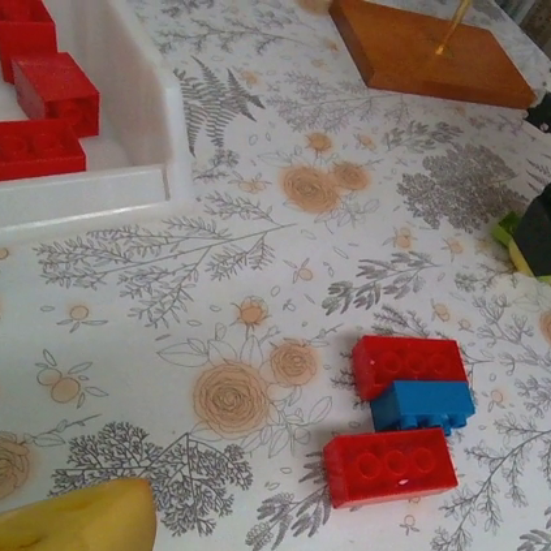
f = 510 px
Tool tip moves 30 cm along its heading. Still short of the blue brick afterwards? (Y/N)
N
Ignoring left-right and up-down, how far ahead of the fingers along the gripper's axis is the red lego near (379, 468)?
Still 12.3 cm.
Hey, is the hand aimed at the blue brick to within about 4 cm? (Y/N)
N
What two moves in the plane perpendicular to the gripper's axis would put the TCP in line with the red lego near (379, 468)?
The gripper should go 1.5 cm to the right and 10.7 cm down.
